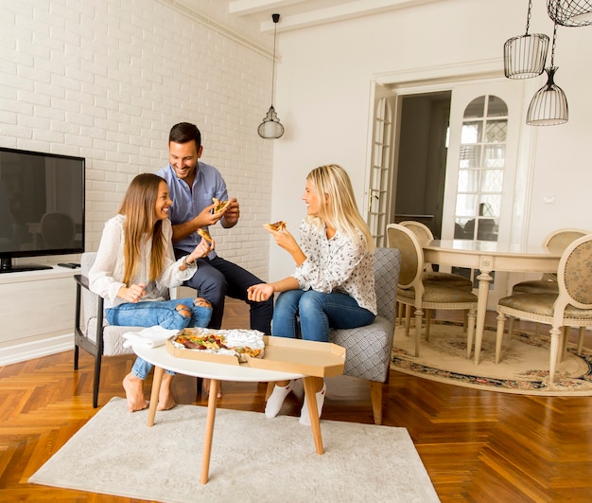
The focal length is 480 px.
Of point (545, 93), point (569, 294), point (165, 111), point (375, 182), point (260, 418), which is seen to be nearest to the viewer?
point (260, 418)

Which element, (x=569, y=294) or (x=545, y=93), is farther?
(x=545, y=93)

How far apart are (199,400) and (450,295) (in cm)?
163

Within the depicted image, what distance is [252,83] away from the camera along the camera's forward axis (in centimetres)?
522

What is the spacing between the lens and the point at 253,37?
5203 millimetres

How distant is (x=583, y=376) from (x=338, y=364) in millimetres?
2019

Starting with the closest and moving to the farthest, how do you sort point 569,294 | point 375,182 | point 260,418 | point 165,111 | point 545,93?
point 260,418 < point 569,294 < point 545,93 < point 165,111 < point 375,182

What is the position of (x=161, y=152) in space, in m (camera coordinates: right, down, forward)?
(-1.17, -0.86, 4.17)

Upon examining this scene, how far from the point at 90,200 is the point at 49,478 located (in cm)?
237

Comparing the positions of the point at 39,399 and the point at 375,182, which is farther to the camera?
the point at 375,182

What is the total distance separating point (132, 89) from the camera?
387cm

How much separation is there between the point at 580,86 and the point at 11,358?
15.2ft

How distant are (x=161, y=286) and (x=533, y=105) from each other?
2.95 meters

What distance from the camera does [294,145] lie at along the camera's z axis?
18.2ft

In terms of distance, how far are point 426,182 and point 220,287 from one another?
5.78 metres

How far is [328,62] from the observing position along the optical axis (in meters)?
5.26

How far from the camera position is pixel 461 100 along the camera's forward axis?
188 inches

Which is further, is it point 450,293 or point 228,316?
point 228,316

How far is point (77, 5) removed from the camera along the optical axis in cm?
337

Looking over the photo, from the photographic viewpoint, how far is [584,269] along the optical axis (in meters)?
2.60

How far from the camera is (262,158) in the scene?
5512 mm

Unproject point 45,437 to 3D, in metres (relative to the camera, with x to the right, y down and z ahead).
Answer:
(-0.98, 0.73, 1.88)

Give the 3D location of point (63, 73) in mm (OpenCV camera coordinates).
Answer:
(-1604, -1228, 3314)
